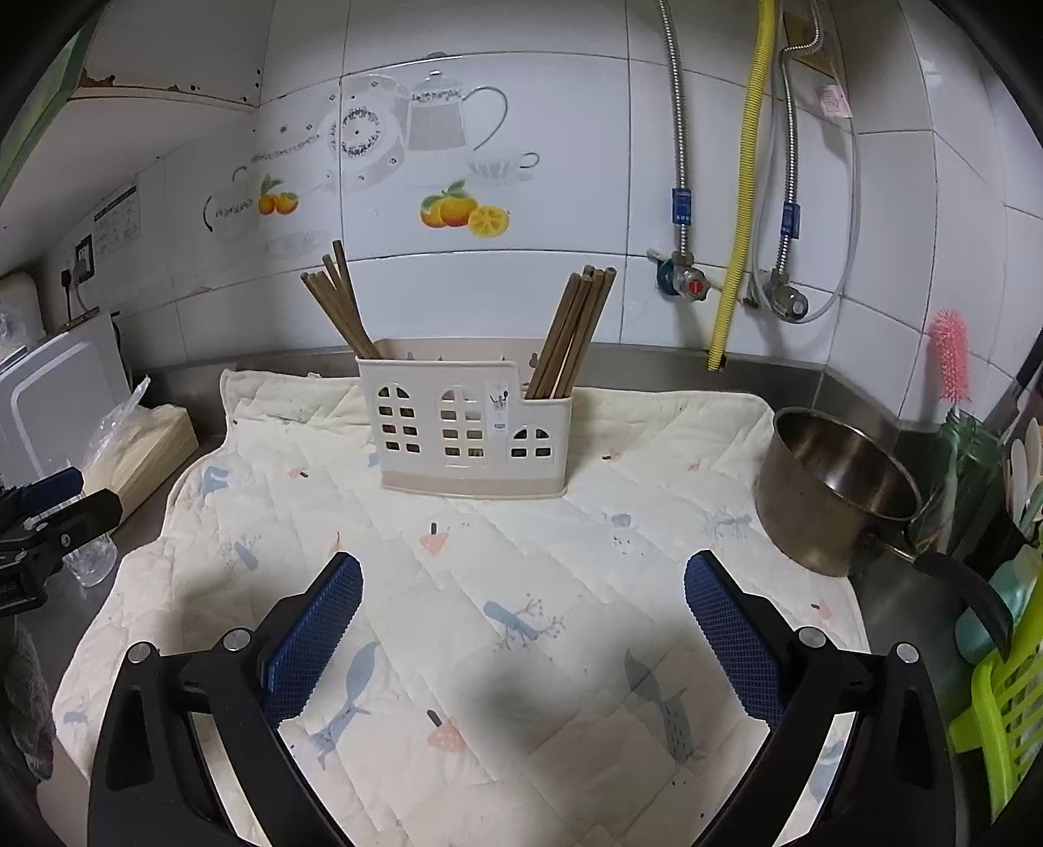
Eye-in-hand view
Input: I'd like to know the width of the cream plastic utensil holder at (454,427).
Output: ~18.6 cm
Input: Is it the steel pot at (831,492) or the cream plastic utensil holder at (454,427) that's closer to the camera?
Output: The steel pot
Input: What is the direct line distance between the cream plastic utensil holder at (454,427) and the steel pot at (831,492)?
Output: ~32.7 cm
